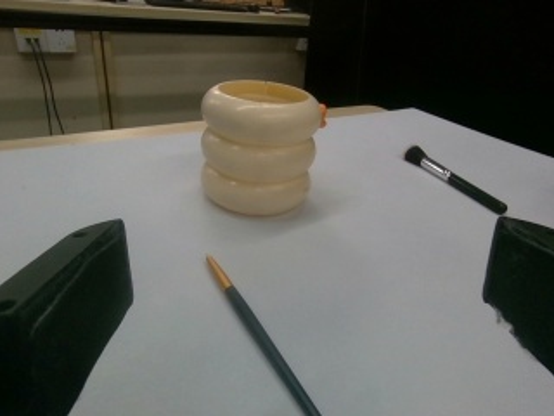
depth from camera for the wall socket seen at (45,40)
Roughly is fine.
120 centimetres
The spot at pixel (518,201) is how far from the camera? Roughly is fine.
41 centimetres
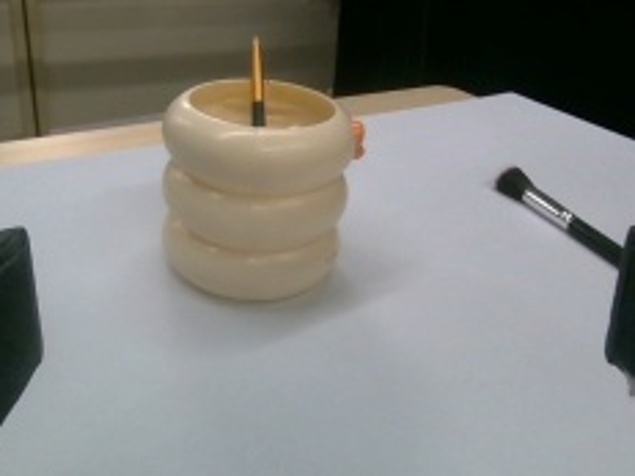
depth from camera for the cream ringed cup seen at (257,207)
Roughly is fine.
29 centimetres
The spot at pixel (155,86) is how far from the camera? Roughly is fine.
165 centimetres
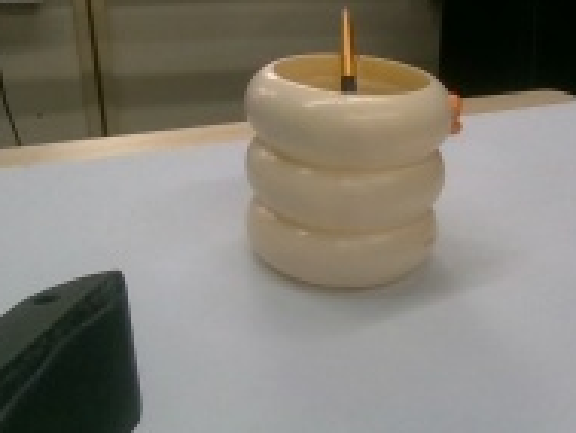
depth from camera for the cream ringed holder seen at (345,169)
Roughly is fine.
30 centimetres
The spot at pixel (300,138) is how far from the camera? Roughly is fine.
30 centimetres
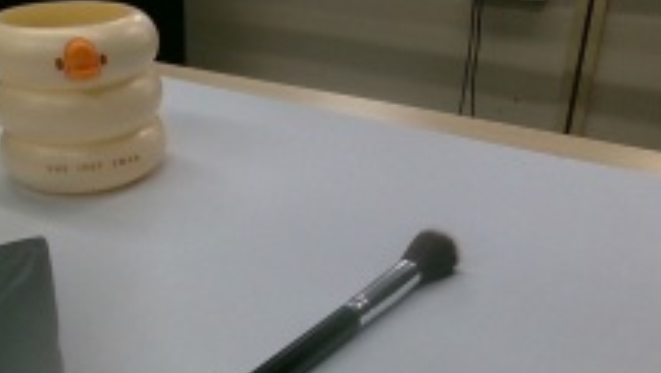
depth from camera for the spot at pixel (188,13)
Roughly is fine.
187 centimetres
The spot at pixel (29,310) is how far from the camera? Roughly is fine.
8 centimetres
